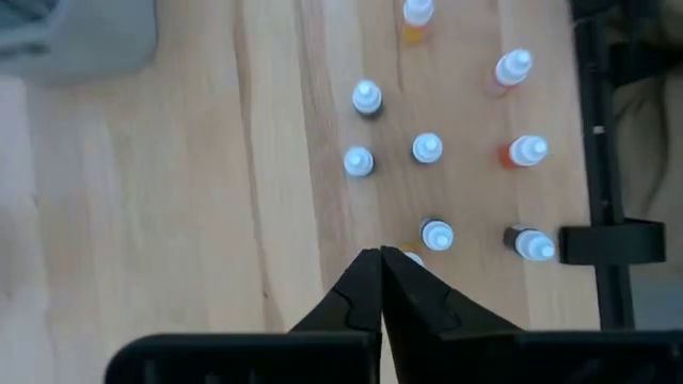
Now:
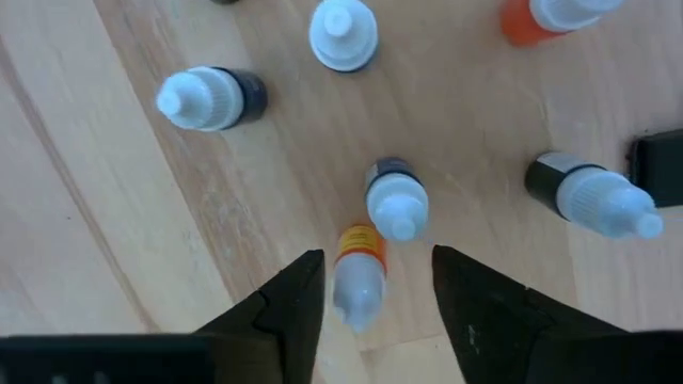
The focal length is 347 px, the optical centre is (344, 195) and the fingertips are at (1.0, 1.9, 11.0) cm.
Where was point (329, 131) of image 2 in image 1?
[403, 192]
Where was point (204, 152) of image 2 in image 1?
[333, 185]
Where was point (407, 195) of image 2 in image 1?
[442, 230]
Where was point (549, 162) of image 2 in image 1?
[515, 227]
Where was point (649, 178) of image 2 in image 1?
[568, 248]
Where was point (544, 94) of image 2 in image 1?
[517, 195]
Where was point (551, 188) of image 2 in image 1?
[513, 239]
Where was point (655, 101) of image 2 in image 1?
[571, 210]
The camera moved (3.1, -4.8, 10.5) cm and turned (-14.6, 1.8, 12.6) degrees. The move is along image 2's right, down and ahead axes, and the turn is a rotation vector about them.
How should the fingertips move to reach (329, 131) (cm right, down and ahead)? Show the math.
Match in image 1: (403, 192)
Lens distortion: small
With the camera's turn undone = (403, 192) rotated by (14.6, -1.8, -12.6) degrees = (382, 90)
Disparity in x = 382 - 329 = 53 px
Pixels from centre = 382 - 344 = 38 px
Depth = (focal length * move right - pixels from centre * move ahead) / disparity = (347 * 3.1 - 38 * 10.5) / 53 = (1075.7 - 399) / 53 = 676.7 / 53 = 12.8 cm
Right of the camera = (x - centre x) * depth / focal length = (329 - 344) * 12.8 / 347 = -0.6 cm
Down from the camera = (y - centre y) * depth / focal length = (131 - 195) * 12.8 / 347 = -2.4 cm
From the fingertips = (right, down, depth) - fingertips = (-0.6, -2.4, 12.8) - (1.0, 1.9, 11.0) = (-1.6, -4.3, 1.8) cm
Would closing now pinch that exact spot? no
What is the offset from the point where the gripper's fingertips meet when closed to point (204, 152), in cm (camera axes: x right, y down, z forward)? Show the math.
Match in image 1: (333, 185)
Lens distortion: small
With the camera's turn undone = (333, 185) rotated by (14.6, -1.8, -12.6) degrees = (309, 99)
Disparity in x = 309 - 204 = 105 px
Pixels from centre = 309 - 344 = -35 px
Depth = (focal length * move right - pixels from centre * move ahead) / disparity = (347 * 3.1 - (-35) * 10.5) / 105 = (1075.7 - (-367.5)) / 105 = 1443.2 / 105 = 13.7 cm
Right of the camera = (x - centre x) * depth / focal length = (204 - 344) * 13.7 / 347 = -5.5 cm
Down from the camera = (y - centre y) * depth / focal length = (152 - 195) * 13.7 / 347 = -1.7 cm
From the fingertips = (right, down, depth) - fingertips = (-5.5, -1.7, 13.7) - (1.0, 1.9, 11.0) = (-6.5, -3.6, 2.7) cm
Would closing now pinch that exact spot? no
